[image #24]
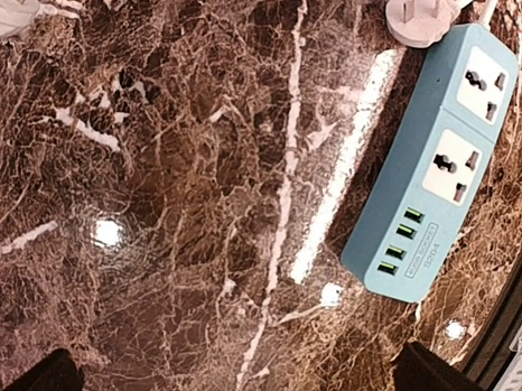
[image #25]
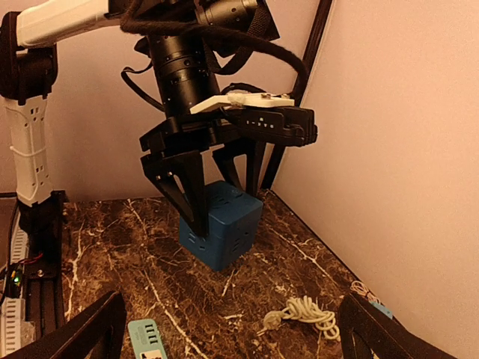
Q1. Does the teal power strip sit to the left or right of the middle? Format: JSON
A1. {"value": "left"}

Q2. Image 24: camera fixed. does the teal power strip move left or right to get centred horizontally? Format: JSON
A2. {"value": "left"}

